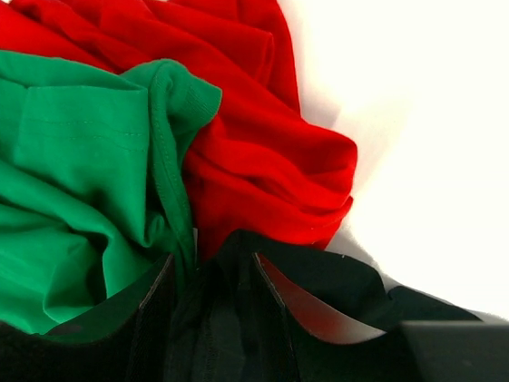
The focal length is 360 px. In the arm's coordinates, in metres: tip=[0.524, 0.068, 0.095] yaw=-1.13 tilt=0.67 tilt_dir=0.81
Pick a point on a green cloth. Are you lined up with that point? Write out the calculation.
Green cloth: at (58, 198)
Spot straight below the gripper: (220, 251)
Error right in the image ≈ -0.077 m
Error up in the image ≈ 0.022 m
Image right, in the arm's axes = (cos(yaw), sin(yaw)) = (cos(-1.13), sin(-1.13)) = (0.427, -0.904)
Image up, in the arm's axes = (-sin(yaw), cos(yaw)) = (0.904, 0.427)
Move = error right · image right + error up · image up = -0.077 · (0.427, -0.904) + 0.022 · (0.904, 0.427) = (-0.013, 0.079) m
Target = tip + move = (0.524, 0.068) + (-0.013, 0.079) = (0.511, 0.147) m
Distance to move = √((-0.013)² + 0.079²) = 0.080 m
Lined up (within 0.02 m)? 0.080 ≥ 0.02, so no
